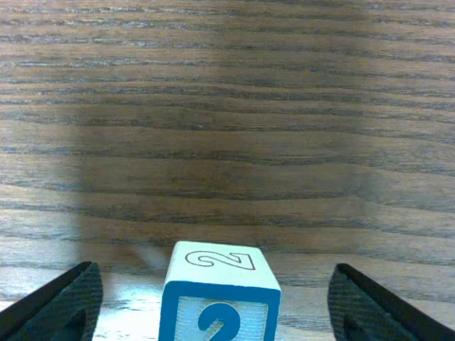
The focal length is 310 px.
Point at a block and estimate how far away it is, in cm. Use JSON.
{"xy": [222, 293], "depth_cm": 7.5}
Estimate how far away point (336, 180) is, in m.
0.106
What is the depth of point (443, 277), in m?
0.111
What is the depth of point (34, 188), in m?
0.101
